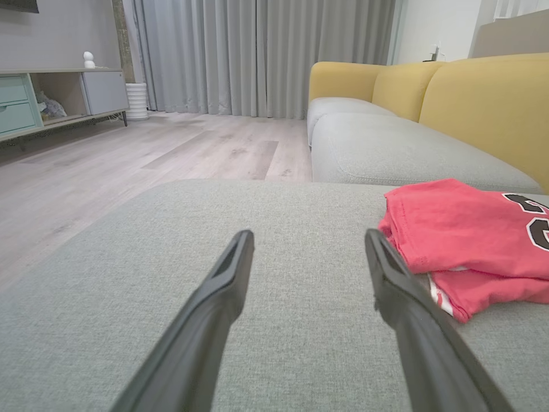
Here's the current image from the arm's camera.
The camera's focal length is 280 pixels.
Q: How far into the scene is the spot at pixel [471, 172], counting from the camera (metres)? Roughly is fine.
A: 0.64 metres.
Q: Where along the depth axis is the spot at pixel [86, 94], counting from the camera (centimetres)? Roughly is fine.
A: 229 centimetres.
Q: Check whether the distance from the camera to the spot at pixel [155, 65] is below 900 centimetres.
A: Yep.
